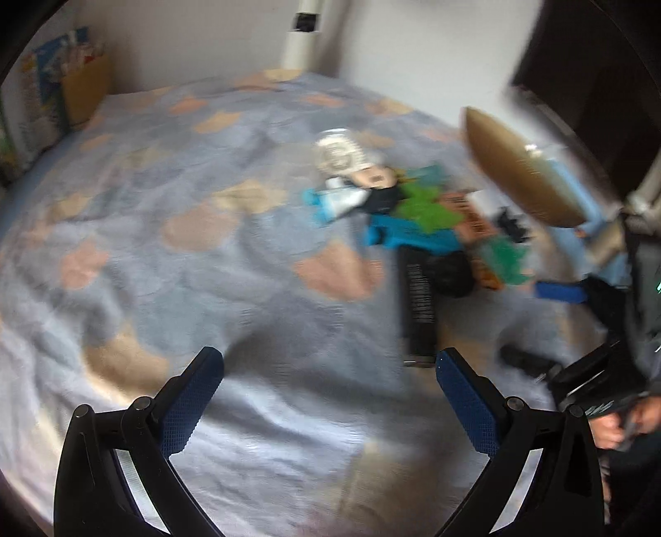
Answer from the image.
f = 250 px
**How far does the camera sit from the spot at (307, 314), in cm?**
13.6 centimetres

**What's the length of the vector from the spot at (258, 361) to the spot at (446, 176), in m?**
0.279 metres

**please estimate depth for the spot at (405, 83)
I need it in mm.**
345 millimetres

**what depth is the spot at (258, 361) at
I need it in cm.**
11.6 centimetres

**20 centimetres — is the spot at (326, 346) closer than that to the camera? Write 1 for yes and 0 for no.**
1

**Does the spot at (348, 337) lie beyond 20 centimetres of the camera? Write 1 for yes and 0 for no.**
0

